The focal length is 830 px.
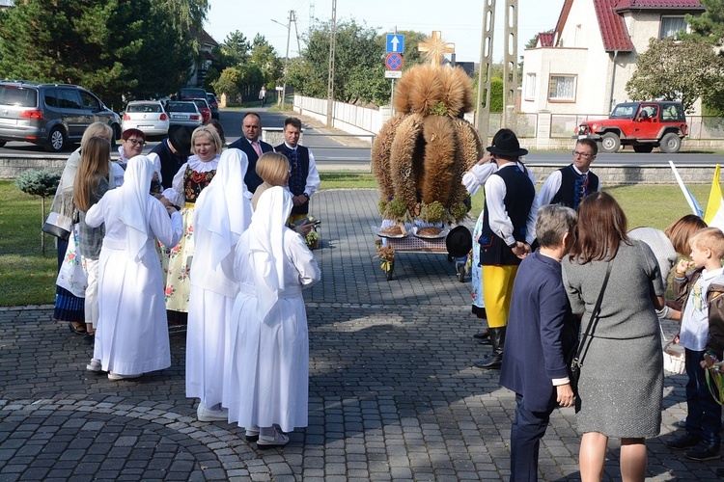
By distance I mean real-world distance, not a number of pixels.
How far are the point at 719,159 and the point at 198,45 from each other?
153ft

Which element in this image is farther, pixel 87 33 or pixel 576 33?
pixel 576 33

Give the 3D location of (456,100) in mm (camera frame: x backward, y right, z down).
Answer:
(-10273, 1168, -1743)

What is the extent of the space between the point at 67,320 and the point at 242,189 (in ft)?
9.52

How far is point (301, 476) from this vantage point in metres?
5.04

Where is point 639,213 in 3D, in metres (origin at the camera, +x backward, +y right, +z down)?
(-16.12, 5.41, -0.54)

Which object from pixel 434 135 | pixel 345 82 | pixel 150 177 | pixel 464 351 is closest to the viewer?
pixel 150 177

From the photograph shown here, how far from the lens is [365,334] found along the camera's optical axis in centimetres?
828

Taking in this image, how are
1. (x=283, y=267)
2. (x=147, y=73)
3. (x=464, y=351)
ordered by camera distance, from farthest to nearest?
(x=147, y=73) > (x=464, y=351) > (x=283, y=267)

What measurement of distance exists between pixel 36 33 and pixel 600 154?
24860 millimetres

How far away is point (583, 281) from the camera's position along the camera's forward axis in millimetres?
4238

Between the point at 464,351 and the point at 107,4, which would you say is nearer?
the point at 464,351

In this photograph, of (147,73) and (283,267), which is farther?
(147,73)

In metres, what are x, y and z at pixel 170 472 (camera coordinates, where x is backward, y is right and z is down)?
(-5.06, -1.17, 1.42)

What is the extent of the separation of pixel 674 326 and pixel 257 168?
5549 millimetres

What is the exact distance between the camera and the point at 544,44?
55.8 m

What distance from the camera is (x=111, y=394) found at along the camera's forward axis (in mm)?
6398

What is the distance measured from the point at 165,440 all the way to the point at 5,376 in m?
2.04

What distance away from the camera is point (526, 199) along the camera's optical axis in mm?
7078

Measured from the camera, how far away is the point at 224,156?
18.6 ft

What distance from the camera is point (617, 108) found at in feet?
113

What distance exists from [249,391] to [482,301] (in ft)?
9.70

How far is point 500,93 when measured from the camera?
50.1 m
